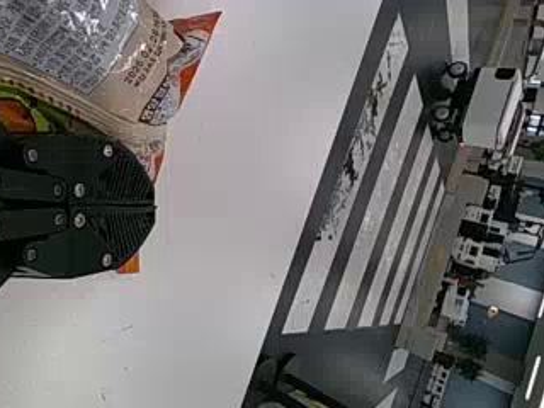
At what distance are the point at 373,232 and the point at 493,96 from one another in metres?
1.908

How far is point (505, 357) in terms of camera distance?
12.007 metres

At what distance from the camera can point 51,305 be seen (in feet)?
0.707

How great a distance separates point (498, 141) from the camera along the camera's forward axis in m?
3.778

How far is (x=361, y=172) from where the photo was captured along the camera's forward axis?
2.693 meters

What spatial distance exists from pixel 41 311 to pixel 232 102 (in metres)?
0.198

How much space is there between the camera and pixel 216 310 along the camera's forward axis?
35.3cm

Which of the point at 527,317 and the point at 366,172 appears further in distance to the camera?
the point at 527,317

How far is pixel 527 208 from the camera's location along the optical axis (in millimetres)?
11009

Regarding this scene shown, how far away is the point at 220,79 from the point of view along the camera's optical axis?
28.3 cm

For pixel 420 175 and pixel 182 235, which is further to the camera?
pixel 420 175

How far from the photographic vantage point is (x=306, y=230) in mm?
2196

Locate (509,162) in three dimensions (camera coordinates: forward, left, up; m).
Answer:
(8.040, -5.157, 0.907)

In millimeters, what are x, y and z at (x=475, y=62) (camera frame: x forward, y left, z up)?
(5165, -2845, 1992)

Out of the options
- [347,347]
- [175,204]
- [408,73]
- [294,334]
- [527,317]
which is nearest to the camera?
[175,204]

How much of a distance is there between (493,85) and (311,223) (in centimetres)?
281.2

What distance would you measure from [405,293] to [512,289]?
957.1 centimetres

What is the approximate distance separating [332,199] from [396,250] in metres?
2.206

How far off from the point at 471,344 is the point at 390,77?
41.882ft

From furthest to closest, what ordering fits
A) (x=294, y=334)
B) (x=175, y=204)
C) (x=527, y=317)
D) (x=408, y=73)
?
(x=527, y=317), (x=408, y=73), (x=294, y=334), (x=175, y=204)

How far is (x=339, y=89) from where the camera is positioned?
0.440 meters

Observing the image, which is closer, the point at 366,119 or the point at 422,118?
the point at 366,119

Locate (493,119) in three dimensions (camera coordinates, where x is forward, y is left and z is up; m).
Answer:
(3.632, -2.180, 0.829)
